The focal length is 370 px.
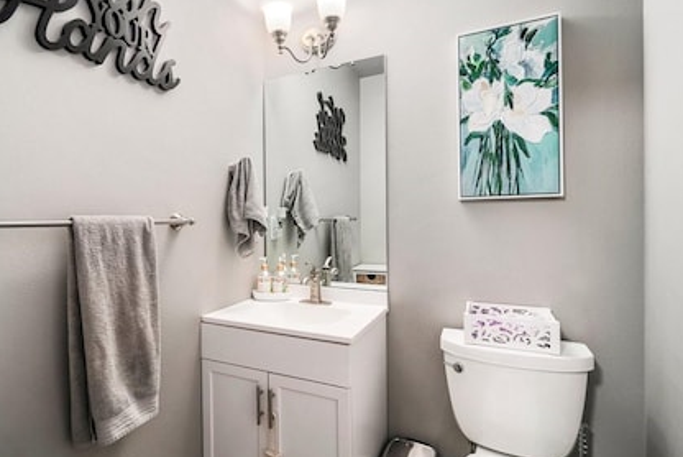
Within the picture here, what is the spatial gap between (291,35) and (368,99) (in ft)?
1.80

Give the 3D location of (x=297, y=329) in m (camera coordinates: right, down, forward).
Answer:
(-0.17, 0.36, 1.33)

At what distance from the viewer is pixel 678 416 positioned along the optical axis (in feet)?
3.75

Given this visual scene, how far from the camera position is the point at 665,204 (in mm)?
1224

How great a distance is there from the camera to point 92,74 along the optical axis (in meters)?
1.06

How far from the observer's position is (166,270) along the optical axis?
1323 millimetres

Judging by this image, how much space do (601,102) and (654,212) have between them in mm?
417

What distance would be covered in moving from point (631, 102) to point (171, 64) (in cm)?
162

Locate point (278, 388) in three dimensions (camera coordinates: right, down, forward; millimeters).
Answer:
(-247, 585, 1355)

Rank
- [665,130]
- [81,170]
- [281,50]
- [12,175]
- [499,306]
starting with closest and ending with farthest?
1. [12,175]
2. [81,170]
3. [665,130]
4. [499,306]
5. [281,50]

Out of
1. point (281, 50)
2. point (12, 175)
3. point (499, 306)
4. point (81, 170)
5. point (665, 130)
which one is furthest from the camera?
point (281, 50)

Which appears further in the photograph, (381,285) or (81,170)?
(381,285)

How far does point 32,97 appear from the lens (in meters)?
0.90

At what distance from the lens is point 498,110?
1.52 metres

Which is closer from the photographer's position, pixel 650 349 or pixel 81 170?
pixel 81 170

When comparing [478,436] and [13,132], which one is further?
[478,436]

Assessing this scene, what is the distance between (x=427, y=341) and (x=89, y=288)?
1.29m

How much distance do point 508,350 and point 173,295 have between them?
1.21 metres

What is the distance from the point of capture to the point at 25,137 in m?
0.89

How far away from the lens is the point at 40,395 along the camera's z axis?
91 centimetres

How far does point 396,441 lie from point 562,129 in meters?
1.40

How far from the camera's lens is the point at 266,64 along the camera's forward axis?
1.93m

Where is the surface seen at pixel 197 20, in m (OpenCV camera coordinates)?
(-0.60, -0.85, 1.47)
